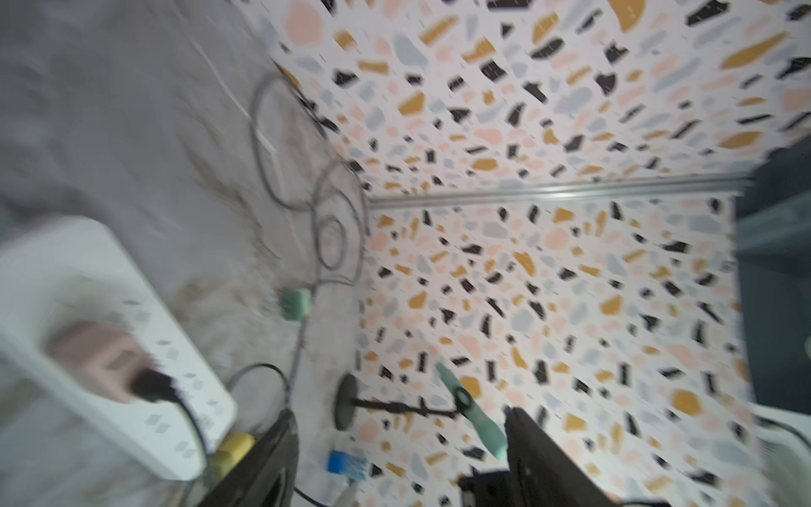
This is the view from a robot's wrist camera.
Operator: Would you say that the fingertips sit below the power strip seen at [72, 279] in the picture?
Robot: Yes
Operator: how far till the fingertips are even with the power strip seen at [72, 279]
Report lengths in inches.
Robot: About 3.9 inches
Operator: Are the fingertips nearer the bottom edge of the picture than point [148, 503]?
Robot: No
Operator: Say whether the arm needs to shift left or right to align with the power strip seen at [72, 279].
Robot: Left
